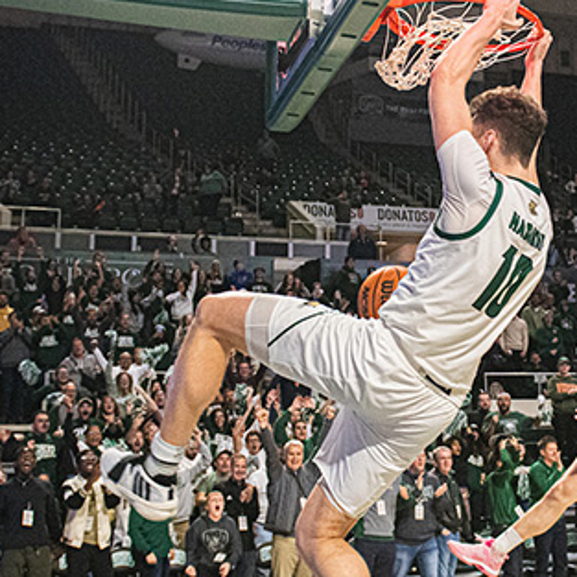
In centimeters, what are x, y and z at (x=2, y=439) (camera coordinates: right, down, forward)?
(-310, 164, 1228)

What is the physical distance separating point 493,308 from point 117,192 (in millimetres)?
18733

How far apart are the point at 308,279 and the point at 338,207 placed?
15.6 feet

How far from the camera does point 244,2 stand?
21.3 feet

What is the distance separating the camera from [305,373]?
407cm

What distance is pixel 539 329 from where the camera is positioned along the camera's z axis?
56.5ft

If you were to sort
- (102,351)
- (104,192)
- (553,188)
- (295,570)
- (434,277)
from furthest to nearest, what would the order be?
1. (553,188)
2. (104,192)
3. (102,351)
4. (295,570)
5. (434,277)

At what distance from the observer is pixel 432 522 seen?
11307 millimetres

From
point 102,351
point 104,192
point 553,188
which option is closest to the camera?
point 102,351

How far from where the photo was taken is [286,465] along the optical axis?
11.1 meters

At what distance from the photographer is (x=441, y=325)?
4037 millimetres

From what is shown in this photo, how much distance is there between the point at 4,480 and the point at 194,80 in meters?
21.3

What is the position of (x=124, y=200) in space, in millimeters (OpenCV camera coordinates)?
(-3207, -1746, 21692)

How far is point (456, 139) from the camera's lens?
13.2ft

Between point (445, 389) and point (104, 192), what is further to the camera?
point (104, 192)

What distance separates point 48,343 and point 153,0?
8312mm

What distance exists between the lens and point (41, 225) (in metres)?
21.3

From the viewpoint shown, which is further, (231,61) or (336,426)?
(231,61)

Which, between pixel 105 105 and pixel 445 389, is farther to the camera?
pixel 105 105

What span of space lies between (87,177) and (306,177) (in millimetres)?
5516

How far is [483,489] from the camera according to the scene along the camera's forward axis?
1272 centimetres

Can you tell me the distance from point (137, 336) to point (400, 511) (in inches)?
199

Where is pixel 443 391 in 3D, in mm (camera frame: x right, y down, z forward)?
(588, 392, 4129)
